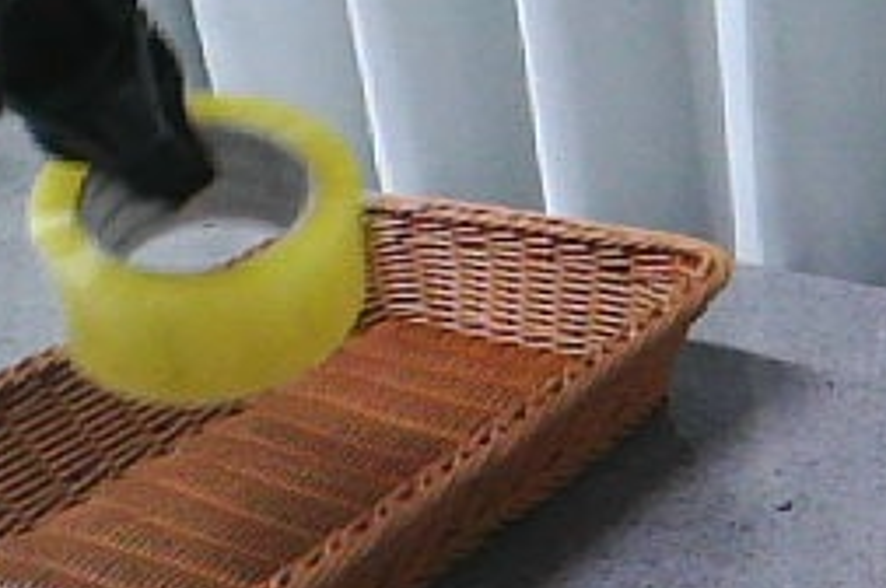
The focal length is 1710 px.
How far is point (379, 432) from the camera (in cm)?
76.0
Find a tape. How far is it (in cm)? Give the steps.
Position in the image: (176, 337)
Opposite edges: (62, 296), (362, 199)
Apparent size = √((362 − 62)² + (296 − 199)²) = 315 px
Actual size ≈ 9.9 cm
Distance from the camera = focal length × actual size ÷ apparent size = 1710 × 9.9 ÷ 315 = 53.7 cm
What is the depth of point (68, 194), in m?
0.545
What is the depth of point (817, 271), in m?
0.907
